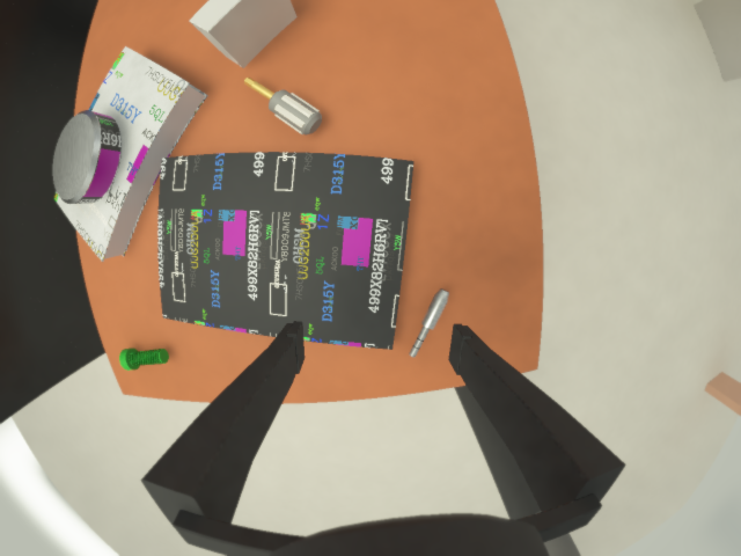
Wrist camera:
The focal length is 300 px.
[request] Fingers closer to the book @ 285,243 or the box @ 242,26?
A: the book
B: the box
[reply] A: the book
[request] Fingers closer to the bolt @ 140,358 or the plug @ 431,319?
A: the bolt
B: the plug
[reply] B: the plug
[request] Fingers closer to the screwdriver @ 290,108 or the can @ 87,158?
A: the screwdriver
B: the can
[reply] A: the screwdriver
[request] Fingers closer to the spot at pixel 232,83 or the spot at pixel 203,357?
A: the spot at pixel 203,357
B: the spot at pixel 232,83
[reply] A: the spot at pixel 203,357
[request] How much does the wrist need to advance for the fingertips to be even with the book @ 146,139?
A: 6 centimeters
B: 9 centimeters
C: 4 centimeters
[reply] A: 6 centimeters
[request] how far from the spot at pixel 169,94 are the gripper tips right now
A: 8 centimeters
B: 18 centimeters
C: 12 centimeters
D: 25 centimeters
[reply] D: 25 centimeters
